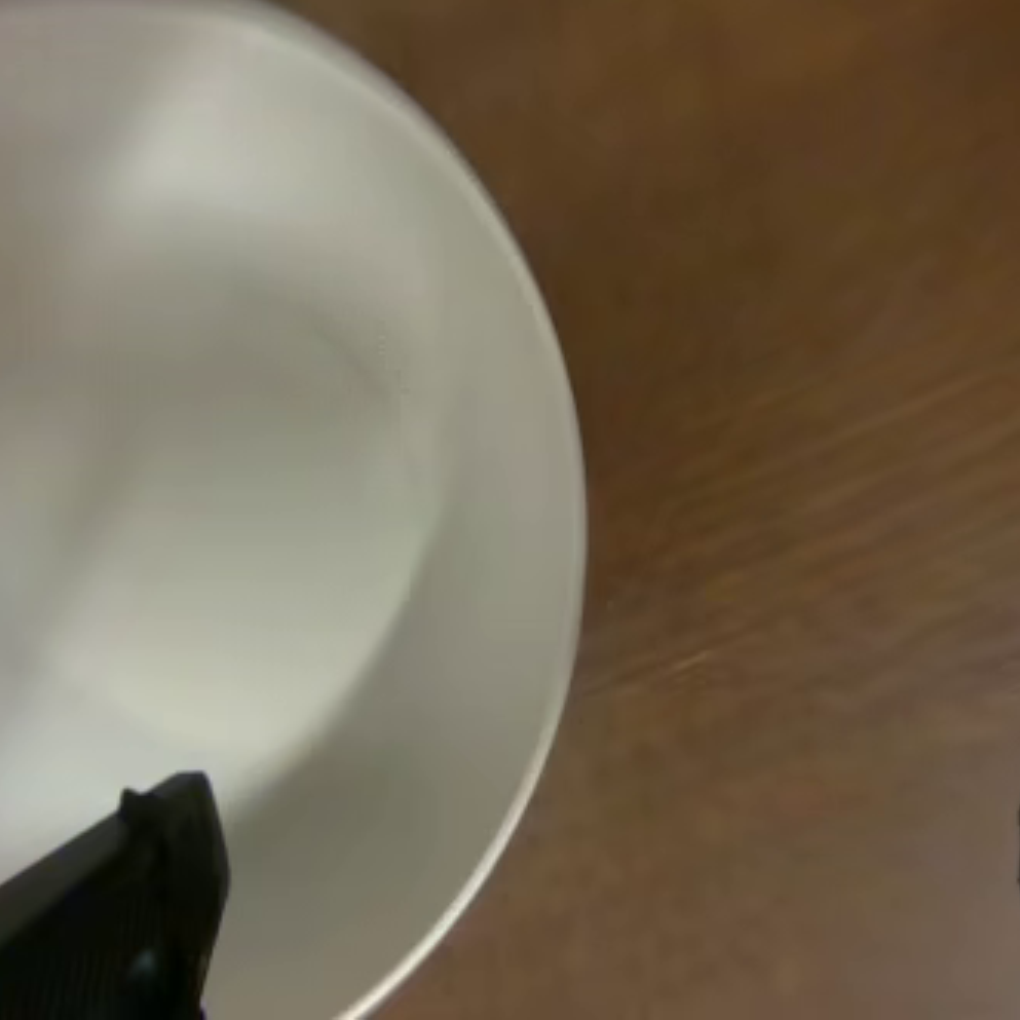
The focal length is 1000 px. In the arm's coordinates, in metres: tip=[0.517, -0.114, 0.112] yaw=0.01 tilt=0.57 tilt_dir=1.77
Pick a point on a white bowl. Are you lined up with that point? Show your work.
White bowl: pixel (103, 497)
Going straight down, the gripper lands at: (666, 699)
Error right in the picture ≈ -0.129 m
Error up in the picture ≈ 0.042 m
Picture right, in the arm's axes = (cos(yaw), sin(yaw)) = (cos(0.01), sin(0.01)) = (1.000, 0.010)
Picture up, in the arm's axes = (-sin(yaw), cos(yaw)) = (-0.010, 1.000)
Move = error right * picture right + error up * picture up = -0.129 * (1.000, 0.010) + 0.042 * (-0.010, 1.000) = (-0.129, 0.041) m
New position = tip + move = (0.517, -0.114) + (-0.129, 0.041) = (0.388, -0.073) m
Length of the move = sqrt((-0.129)^2 + 0.041^2) = 0.135 m
Lined up (within 0.02 m)? 0.135 >= 0.02, so no
